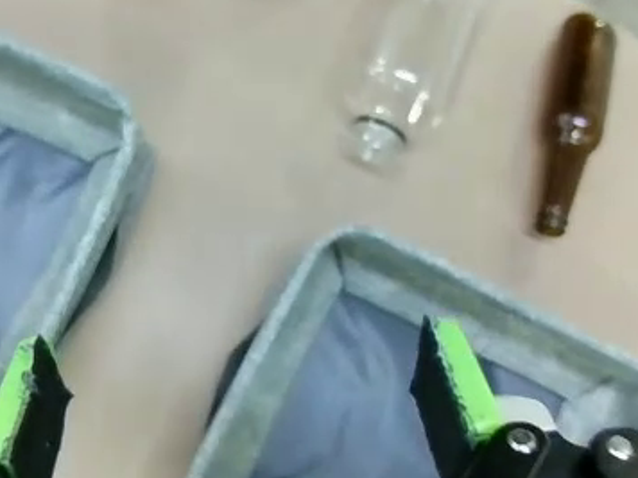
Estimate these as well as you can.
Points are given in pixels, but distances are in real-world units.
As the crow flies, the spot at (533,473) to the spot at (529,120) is 478 millimetres.
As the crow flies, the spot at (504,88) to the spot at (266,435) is 336 millimetres.
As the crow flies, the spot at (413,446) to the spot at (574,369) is 133 millimetres.
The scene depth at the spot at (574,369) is 465 millimetres.
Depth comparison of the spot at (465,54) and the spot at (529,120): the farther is the spot at (529,120).
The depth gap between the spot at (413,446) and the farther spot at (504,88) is 71 millimetres.
